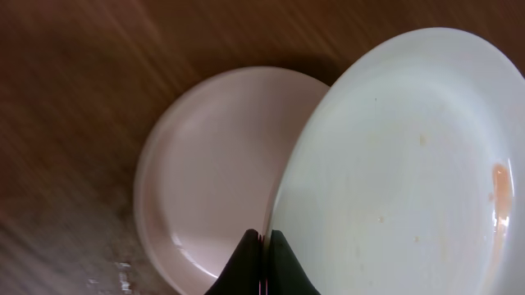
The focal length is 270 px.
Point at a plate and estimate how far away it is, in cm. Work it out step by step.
Location: (225, 134)
Opposite edges: (162, 275), (259, 67)
Apparent size = √((259 - 162)² + (275 - 67)²) = 230 px
Real size ≈ 17.5 cm
Distance = focal length × real size / apparent size = 270 × 17.5 / 230 = 20.5 cm
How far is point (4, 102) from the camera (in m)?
0.18
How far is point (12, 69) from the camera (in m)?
0.18
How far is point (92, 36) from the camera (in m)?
0.19
